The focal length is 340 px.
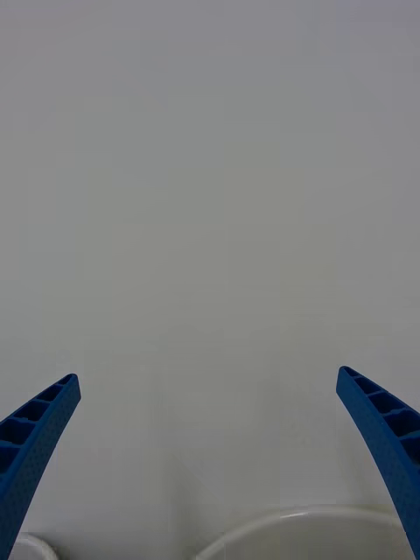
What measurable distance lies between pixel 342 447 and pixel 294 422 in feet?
0.102

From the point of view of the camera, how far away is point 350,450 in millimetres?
203

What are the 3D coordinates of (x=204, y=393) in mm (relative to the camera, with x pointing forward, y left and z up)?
(220, 3, -72)

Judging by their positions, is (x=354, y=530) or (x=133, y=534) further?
(x=133, y=534)

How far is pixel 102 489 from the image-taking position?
0.735ft

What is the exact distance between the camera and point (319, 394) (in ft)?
0.687

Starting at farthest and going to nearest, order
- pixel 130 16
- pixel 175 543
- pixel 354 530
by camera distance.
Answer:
pixel 130 16 > pixel 175 543 > pixel 354 530

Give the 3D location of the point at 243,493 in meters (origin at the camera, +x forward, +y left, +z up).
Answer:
(0.209, -0.021, -0.131)

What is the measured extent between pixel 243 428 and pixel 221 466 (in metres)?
0.027

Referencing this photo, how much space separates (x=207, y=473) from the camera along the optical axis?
0.699 feet

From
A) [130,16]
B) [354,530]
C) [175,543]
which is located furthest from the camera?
[130,16]

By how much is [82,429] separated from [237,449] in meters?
0.105

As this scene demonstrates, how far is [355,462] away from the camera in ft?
0.663

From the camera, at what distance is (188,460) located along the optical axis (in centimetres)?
21.6

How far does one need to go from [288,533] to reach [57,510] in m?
0.153

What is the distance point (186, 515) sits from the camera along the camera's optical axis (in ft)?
0.711

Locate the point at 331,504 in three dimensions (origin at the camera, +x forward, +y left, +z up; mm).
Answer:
(201, -72, -132)

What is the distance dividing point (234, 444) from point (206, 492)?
1.38 inches

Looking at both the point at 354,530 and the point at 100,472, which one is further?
the point at 100,472

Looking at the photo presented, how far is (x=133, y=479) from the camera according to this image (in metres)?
0.221

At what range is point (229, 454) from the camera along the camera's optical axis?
0.213m

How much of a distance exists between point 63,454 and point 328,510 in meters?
0.173

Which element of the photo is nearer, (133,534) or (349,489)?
(349,489)
